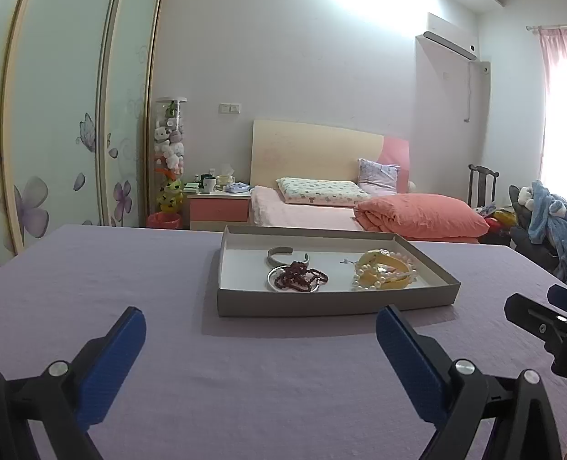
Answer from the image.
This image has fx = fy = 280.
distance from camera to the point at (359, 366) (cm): 23.7
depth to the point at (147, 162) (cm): 208.2
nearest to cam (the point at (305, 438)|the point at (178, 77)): point at (305, 438)
